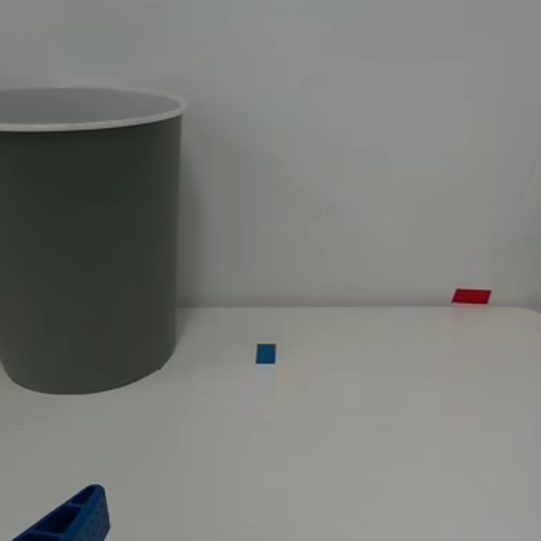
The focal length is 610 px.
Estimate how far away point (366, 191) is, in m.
0.63
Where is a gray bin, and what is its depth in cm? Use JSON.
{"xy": [70, 230], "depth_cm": 46.1}
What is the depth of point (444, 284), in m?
0.68
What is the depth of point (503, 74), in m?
0.57
